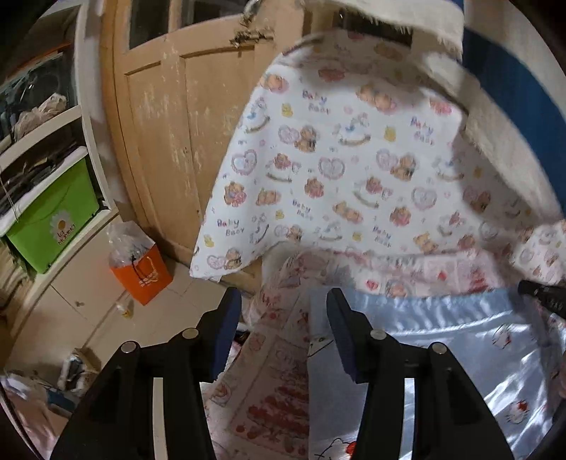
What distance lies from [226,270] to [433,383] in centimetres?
30.7

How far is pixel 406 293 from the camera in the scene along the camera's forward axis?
0.533 feet

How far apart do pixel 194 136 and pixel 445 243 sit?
649 millimetres

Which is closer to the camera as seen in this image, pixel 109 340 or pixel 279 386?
pixel 279 386

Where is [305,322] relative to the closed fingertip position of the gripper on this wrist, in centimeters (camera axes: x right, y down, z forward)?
(1.6, 2.5, 1.0)

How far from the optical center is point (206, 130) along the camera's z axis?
20.54 inches

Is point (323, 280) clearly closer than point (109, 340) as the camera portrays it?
Yes

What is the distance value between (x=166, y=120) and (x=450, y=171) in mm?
714

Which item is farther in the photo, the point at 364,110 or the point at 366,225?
the point at 366,225

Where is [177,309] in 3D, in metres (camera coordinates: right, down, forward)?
(-0.471, 0.331, 0.861)

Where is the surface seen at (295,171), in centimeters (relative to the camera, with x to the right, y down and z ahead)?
(1.9, -9.1, 29.5)

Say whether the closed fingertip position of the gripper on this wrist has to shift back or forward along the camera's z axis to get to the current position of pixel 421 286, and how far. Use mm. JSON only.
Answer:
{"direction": "forward", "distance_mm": 41}

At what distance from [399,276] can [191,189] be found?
0.690 m

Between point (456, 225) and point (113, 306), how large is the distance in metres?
1.249

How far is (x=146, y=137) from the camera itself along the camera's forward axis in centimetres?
60.9

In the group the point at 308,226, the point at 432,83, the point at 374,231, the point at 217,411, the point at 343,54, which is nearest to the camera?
the point at 217,411

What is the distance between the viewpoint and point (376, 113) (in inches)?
7.89

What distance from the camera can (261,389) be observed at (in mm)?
104

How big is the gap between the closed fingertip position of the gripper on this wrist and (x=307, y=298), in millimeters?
33

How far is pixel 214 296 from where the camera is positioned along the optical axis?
3.060 ft

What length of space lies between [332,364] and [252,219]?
23.6 cm

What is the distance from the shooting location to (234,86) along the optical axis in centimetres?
41.4

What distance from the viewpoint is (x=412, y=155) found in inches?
8.36

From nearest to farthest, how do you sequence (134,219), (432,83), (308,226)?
(432,83), (308,226), (134,219)

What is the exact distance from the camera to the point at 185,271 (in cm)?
101.4

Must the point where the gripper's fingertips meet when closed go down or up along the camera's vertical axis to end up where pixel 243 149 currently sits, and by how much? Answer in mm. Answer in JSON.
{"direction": "up", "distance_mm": 141}

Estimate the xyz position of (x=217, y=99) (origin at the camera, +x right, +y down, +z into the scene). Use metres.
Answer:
(-0.162, -0.343, 0.449)
